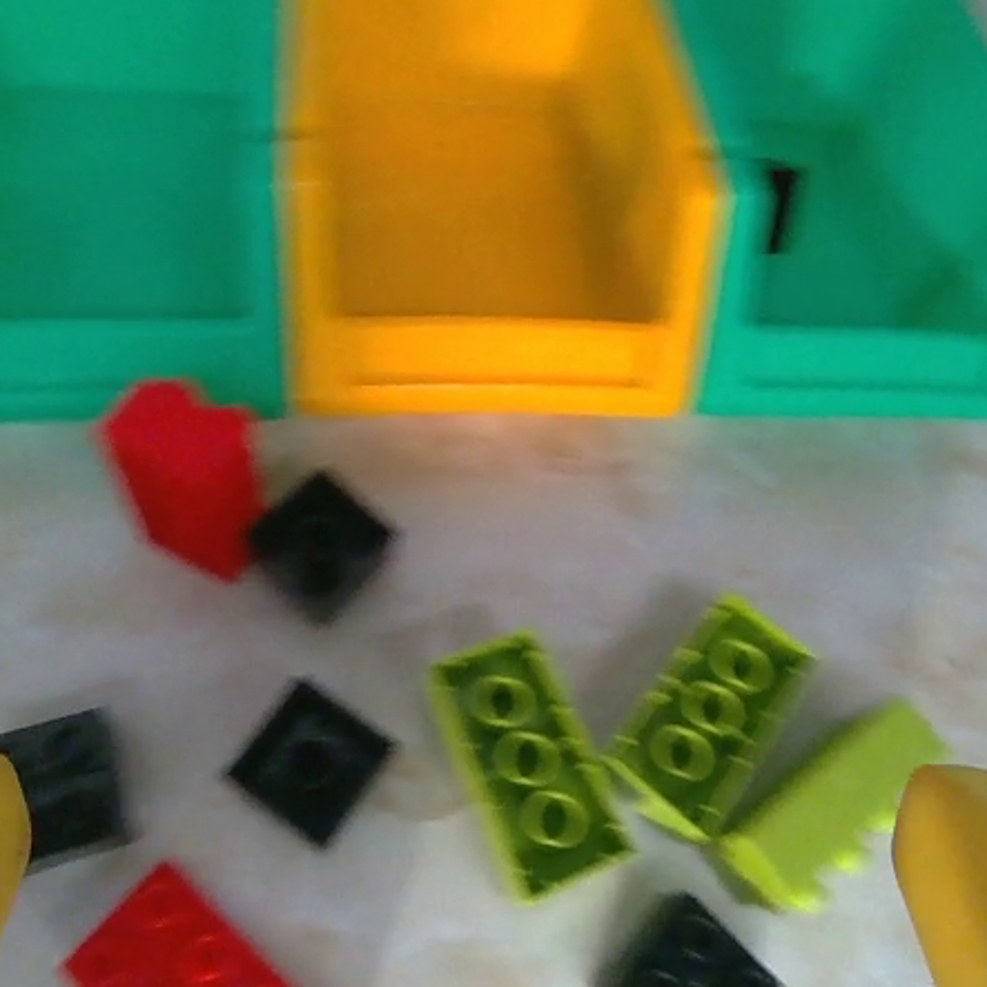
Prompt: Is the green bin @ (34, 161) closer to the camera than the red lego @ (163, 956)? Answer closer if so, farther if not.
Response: Farther

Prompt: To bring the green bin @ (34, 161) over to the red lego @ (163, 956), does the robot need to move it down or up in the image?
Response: Down

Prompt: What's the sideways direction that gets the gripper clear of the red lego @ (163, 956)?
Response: Right

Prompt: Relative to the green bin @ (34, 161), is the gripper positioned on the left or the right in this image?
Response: Right

